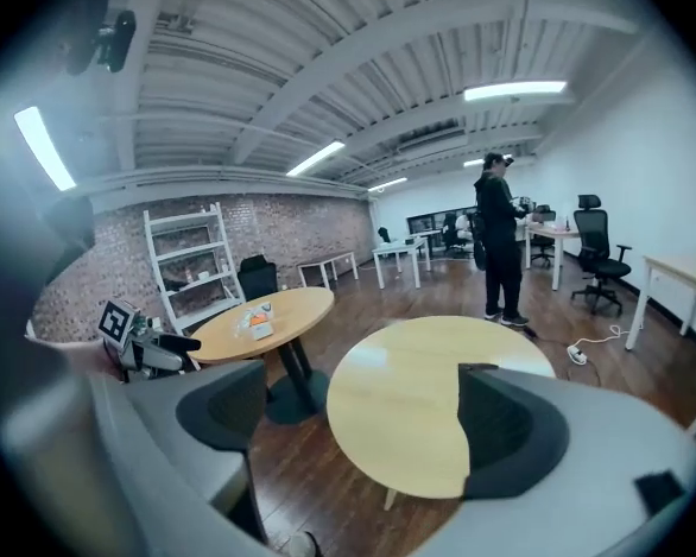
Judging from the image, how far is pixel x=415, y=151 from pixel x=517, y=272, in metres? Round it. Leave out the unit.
3.20
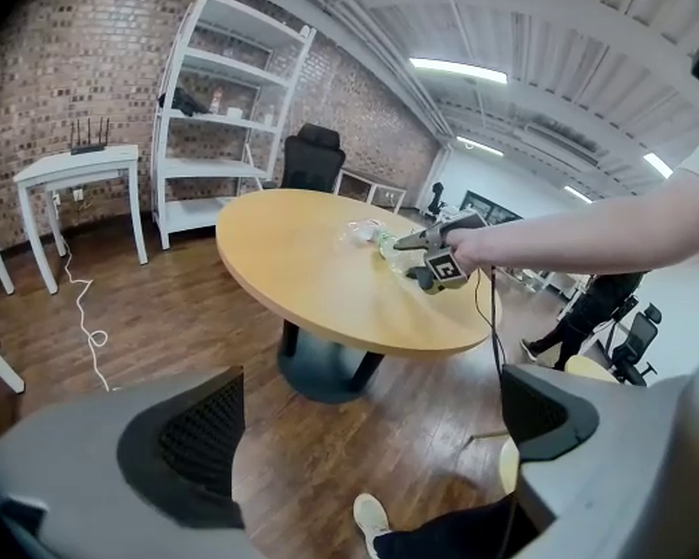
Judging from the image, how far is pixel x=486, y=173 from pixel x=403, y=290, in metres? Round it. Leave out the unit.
6.06
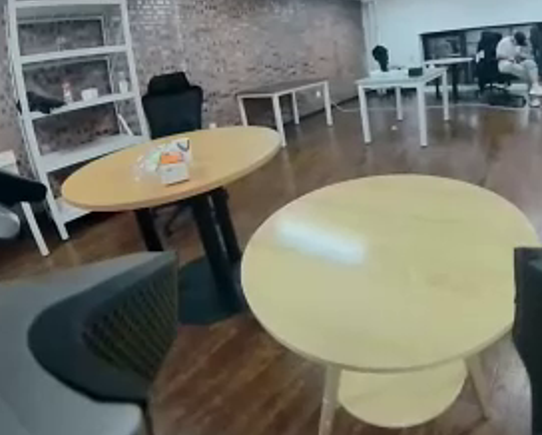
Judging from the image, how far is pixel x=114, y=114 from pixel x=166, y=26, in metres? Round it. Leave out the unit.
1.20
